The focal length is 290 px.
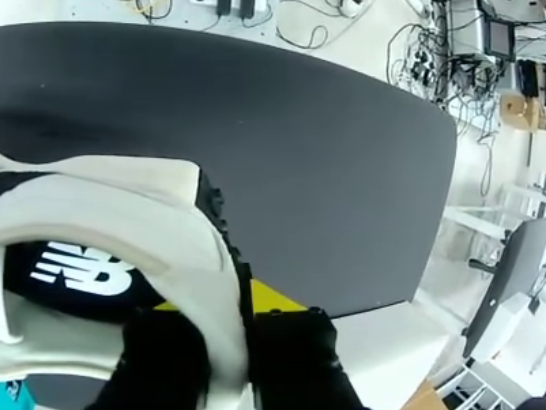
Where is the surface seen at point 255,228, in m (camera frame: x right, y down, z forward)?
(-0.023, 0.030, 0.373)

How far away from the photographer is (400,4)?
1.172 m

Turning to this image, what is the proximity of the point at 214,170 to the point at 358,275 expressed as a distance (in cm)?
30.7

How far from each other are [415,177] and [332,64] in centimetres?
24.6

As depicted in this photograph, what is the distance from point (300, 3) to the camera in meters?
0.997

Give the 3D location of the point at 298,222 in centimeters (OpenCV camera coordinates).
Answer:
(3.6, 2.4, 39.4)

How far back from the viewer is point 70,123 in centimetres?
25.3

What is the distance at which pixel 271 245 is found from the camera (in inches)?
15.36

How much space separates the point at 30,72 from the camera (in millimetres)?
215

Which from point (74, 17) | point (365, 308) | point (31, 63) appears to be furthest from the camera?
point (74, 17)

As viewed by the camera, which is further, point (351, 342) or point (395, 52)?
point (395, 52)

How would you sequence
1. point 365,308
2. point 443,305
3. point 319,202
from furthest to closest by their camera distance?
1. point 443,305
2. point 365,308
3. point 319,202

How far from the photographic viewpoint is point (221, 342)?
0.257ft

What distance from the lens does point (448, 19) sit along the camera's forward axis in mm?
1216

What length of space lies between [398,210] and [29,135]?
1.814ft

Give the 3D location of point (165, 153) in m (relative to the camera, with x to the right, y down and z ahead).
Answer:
(-0.121, -0.058, 0.305)

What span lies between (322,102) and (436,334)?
46.0 cm

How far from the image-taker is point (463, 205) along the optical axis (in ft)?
5.923

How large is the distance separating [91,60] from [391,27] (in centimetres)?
146.5

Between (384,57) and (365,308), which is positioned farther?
(384,57)

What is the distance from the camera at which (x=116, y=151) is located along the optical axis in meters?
0.284

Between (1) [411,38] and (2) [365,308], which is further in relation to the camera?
(1) [411,38]

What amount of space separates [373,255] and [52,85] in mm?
532
